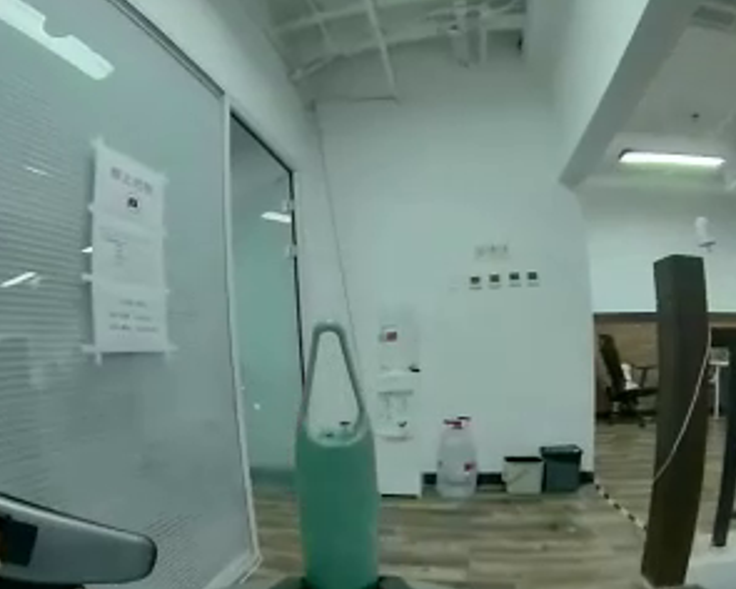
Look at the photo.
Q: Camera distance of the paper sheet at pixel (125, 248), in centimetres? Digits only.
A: 114
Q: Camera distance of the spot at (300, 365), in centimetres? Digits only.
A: 262
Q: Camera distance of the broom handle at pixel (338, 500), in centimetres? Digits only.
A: 9
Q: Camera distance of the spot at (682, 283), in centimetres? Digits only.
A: 123
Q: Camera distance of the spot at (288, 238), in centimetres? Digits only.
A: 277
